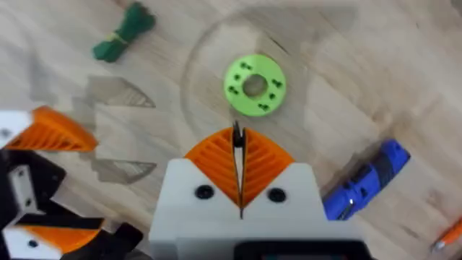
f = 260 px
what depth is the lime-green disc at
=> 372 mm
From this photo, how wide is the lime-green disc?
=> 89 mm
